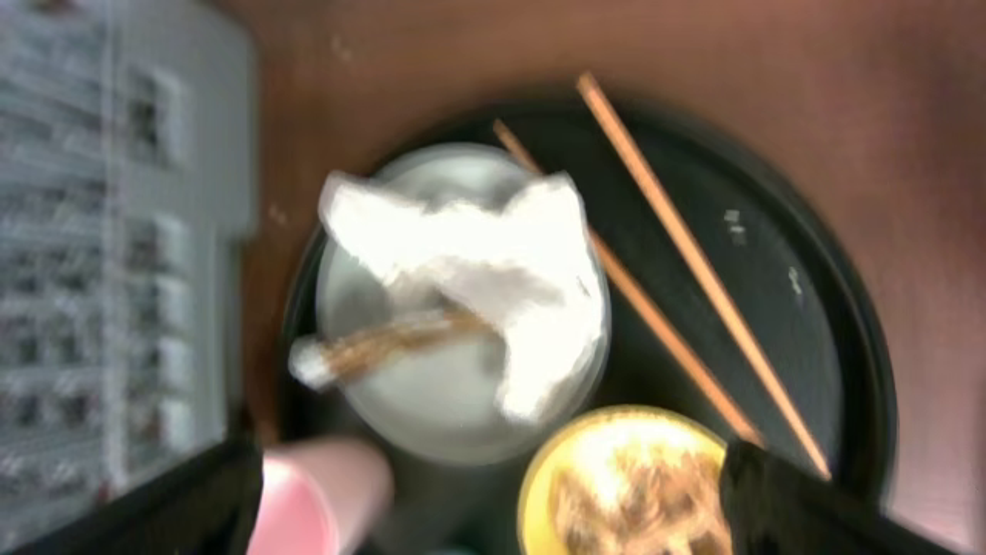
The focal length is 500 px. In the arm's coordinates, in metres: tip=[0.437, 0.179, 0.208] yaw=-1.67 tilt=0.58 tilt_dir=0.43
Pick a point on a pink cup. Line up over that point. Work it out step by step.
Pink cup: pixel (327, 475)
Going straight down, the gripper lands at: (600, 359)
Gap right in the picture ~ -0.143 m
Gap up in the picture ~ -0.064 m
Picture right, in the arm's axes = (cos(yaw), sin(yaw)) = (cos(-1.67), sin(-1.67)) = (-0.099, -0.995)
Picture up, in the arm's axes = (-sin(yaw), cos(yaw)) = (0.995, -0.099)
Move = gap right * picture right + gap up * picture up = -0.143 * (-0.099, -0.995) + (-0.064) * (0.995, -0.099) = (-0.050, 0.149) m
Goal = tip + move = (0.437, 0.179) + (-0.050, 0.149) = (0.387, 0.328) m
Distance to move = sqrt((-0.050)**2 + 0.149**2) = 0.157 m
Lined up before the move (within 0.02 m)? 0.157 >= 0.02, so no
